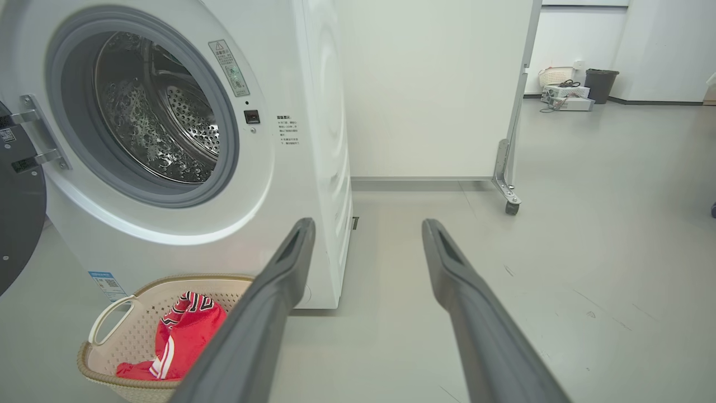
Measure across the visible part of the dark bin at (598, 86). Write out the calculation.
Actual size ~ 23.5 cm
Edge pixels: (584, 84), (611, 88)
Size in the image = sqrt((611 - 584)**2 + (88 - 84)**2) = 27 px
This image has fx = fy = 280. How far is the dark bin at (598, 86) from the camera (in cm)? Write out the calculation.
Distance = focal length * actual size / size in the image = 280 * 23.5 / 27 = 243.7 cm
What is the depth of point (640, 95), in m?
2.425
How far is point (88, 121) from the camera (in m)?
0.442
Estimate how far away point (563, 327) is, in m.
0.539
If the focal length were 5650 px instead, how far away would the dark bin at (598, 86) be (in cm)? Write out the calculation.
Distance = focal length * actual size / size in the image = 5650 * 23.5 / 27 = 4917.6 cm
